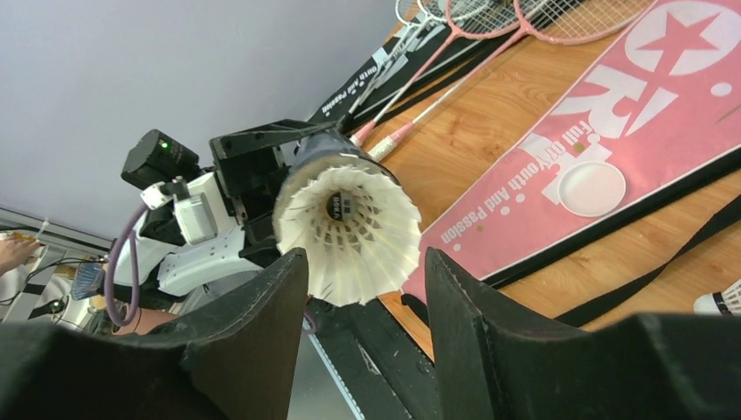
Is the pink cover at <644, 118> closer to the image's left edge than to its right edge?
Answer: no
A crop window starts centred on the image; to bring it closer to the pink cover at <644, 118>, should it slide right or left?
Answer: right
